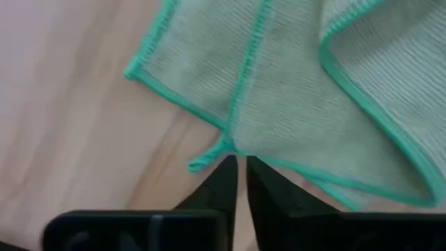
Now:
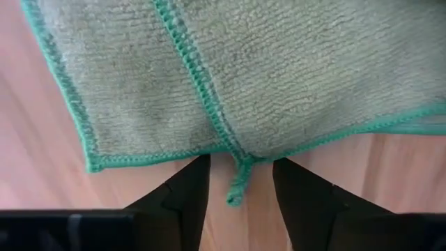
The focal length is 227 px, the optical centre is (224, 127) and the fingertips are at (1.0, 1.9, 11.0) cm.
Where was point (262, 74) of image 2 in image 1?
[277, 98]
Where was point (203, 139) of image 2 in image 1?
[214, 109]
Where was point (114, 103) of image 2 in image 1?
[186, 47]
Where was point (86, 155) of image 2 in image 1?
[135, 61]
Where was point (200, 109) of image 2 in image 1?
[230, 91]
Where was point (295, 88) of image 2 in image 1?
[288, 119]
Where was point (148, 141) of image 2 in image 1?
[183, 85]
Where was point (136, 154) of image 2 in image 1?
[167, 87]
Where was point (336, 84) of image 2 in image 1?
[308, 133]
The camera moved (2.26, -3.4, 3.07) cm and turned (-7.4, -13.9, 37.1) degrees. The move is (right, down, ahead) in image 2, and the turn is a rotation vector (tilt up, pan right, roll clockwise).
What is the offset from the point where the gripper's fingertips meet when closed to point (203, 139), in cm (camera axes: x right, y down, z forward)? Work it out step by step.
In image 1: (214, 109)
Lens distortion: small
Without the rotation = (214, 109) rotated by (7.4, 13.9, -37.1) degrees = (247, 73)
Shift in y = 73 - 139 = -66 px
Pixels from centre = 73 - 127 = -54 px
Depth = (focal length * move down - pixels from centre * move ahead) / shift = (227 * (-3.4) - (-54) * 3.07) / (-66) = (-771.8 - (-165.78)) / (-66) = -606.02 / (-66) = 9.2 cm
Right of the camera = (x - centre x) * depth / focal length = (203 - 224) * 9.2 / 227 = -0.9 cm
Down from the camera = (y - centre y) * depth / focal length = (139 - 127) * 9.2 / 227 = 0.5 cm
From the fingertips = (right, down, depth) - fingertips = (-0.9, 0.5, 9.2) - (1.0, 1.9, 11.0) = (-1.9, -1.4, -1.8) cm
Between the fingers? no
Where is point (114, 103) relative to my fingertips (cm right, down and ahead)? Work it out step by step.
In image 1: (186, 47)
Lens distortion: small
Without the rotation = (186, 47) rotated by (7.4, 13.9, -37.1) degrees = (187, 41)
Shift in x = 187 - 114 = 73 px
Pixels from centre = 187 - 224 = -37 px
Depth = (focal length * move right - pixels from centre * move ahead) / shift = (227 * 2.26 - (-37) * 3.07) / 73 = (513.02 - (-113.59)) / 73 = 626.61 / 73 = 8.6 cm
Right of the camera = (x - centre x) * depth / focal length = (114 - 224) * 8.6 / 227 = -4.2 cm
Down from the camera = (y - centre y) * depth / focal length = (103 - 127) * 8.6 / 227 = -0.9 cm
From the fingertips = (right, down, depth) - fingertips = (-4.2, -0.9, 8.6) - (1.0, 1.9, 11.0) = (-5.2, -2.8, -2.4) cm
Between the fingers? no
